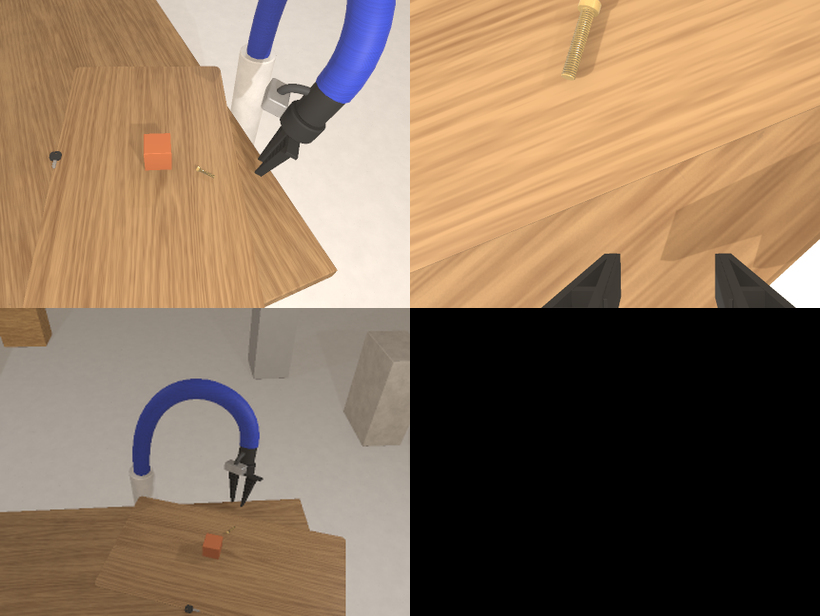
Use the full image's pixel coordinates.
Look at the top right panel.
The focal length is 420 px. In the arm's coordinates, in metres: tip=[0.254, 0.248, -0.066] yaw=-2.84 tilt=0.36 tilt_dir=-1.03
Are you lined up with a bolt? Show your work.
Bolt: at (581, 35)
Going straight down, the gripper lands at: (671, 272)
Gap right in the picture: about -0.036 m
Gap up in the picture: about 0.093 m
Picture right, in the arm's axes = (cos(yaw), sin(yaw)) = (cos(-2.84), sin(-2.84)) = (-0.955, -0.297)
Picture up, in the arm's axes = (-sin(yaw), cos(yaw)) = (0.297, -0.955)
Move = gap right * picture right + gap up * picture up = -0.036 * (-0.955, -0.297) + 0.093 * (0.297, -0.955) = (0.062, -0.078) m
Target = tip + move = (0.254, 0.248) + (0.062, -0.078) = (0.316, 0.170) m
Length of the move = sqrt(0.062^2 + (-0.078)^2) = 0.100 m
Lined up (within 0.02 m)? 0.100 >= 0.02, so no
